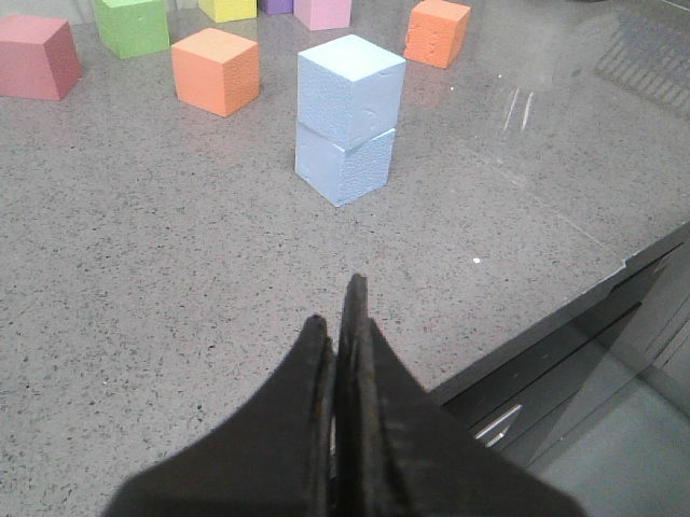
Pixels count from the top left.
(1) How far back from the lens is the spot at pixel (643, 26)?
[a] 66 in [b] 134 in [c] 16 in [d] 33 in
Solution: d
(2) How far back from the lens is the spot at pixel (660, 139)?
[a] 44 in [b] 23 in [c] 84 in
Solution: b
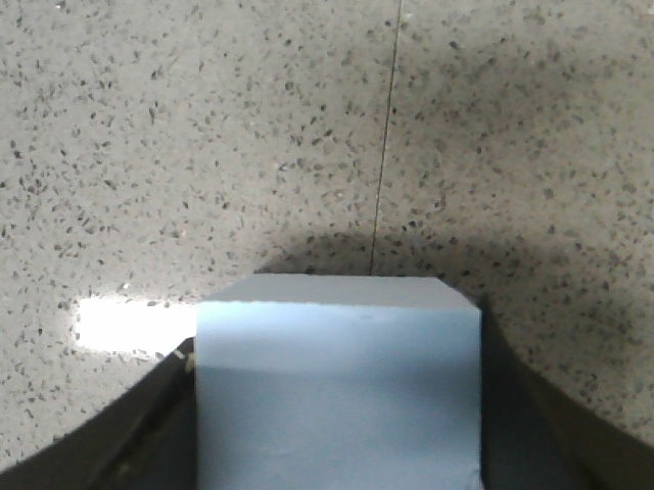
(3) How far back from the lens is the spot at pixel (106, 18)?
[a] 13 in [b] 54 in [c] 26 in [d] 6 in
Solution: d
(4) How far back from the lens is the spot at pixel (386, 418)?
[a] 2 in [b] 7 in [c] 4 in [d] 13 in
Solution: c
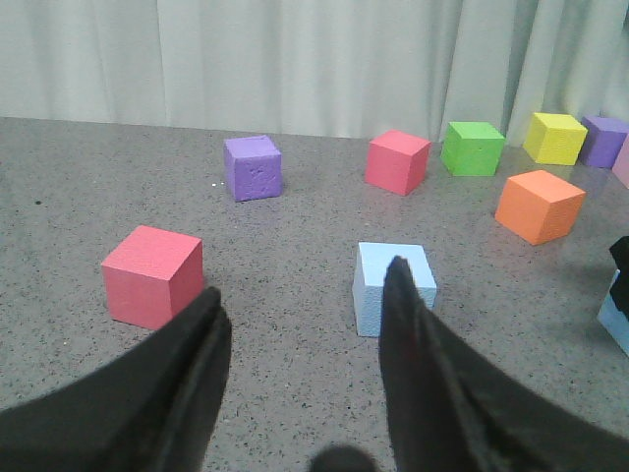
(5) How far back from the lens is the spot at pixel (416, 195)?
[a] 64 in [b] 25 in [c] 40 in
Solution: b
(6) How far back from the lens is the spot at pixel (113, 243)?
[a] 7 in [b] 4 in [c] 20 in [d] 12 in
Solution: c
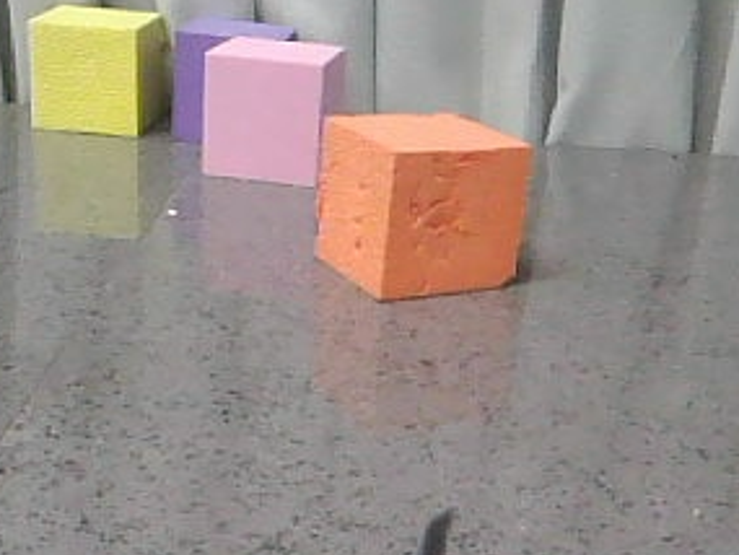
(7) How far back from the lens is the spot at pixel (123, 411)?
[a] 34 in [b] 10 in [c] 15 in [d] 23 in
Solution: c
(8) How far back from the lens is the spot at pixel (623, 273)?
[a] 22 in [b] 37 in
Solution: a
